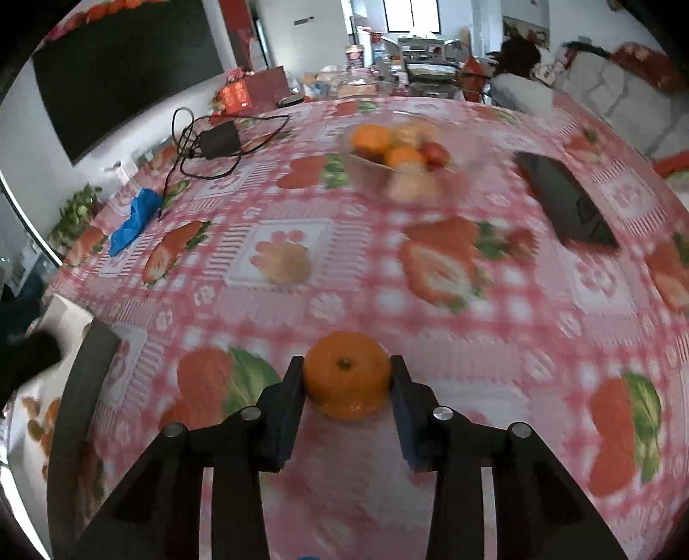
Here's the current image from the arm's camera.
Suppose the pale round fruit at 287,262 and the mandarin at 346,387 traded spots. Would the pale round fruit at 287,262 then be nearer the camera than the mandarin at 346,387?

yes

If the gripper traveled in a straight line from the camera to each object, which trip would be longer, the pale round fruit at 287,262 or the mandarin at 346,387?

the pale round fruit

For a narrow frame that holds only half the photo, right or left, which half should go in so the part of the blue cloth at 132,220 is included?

left

For a narrow frame that holds only half the photo, right or left, which half should go in so the part of the blue cloth at 132,220 is excluded?

right

